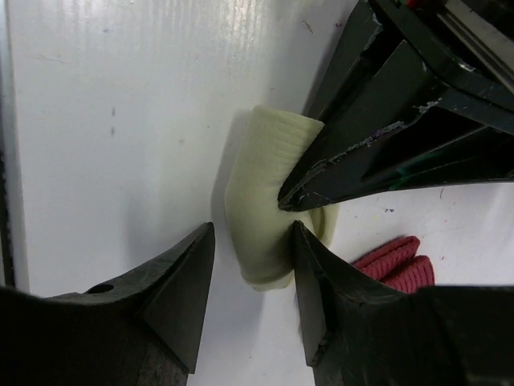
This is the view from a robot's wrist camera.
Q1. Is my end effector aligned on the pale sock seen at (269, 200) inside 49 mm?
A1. yes

